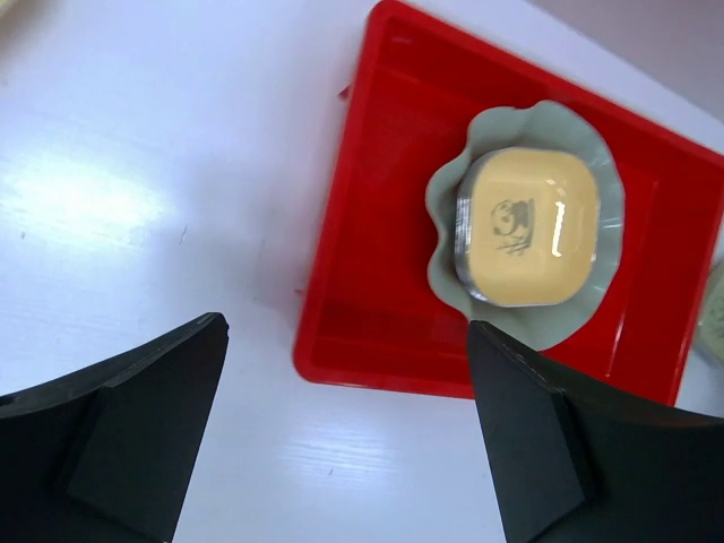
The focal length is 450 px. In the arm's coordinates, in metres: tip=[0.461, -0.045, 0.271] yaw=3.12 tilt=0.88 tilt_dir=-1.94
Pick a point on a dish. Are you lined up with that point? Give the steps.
Dish: pixel (546, 125)
Spot straight below the gripper: (246, 273)
Error right in the image: about 0.257 m
Error up in the image: about 0.136 m
Image right, in the arm's axes = (cos(yaw), sin(yaw)) = (cos(3.12), sin(3.12)) = (-1.000, 0.022)
Image up, in the arm's axes = (-sin(yaw), cos(yaw)) = (-0.022, -1.000)
Move = error right * image right + error up * image up = 0.257 * (-1.000, 0.022) + 0.136 * (-0.022, -1.000) = (-0.260, -0.130) m
New position = tip + move = (0.461, -0.045) + (-0.260, -0.130) = (0.201, -0.175) m
Length of the move = sqrt((-0.260)^2 + (-0.130)^2) = 0.291 m
Lined up (within 0.02 m)? 0.291 >= 0.02, so no
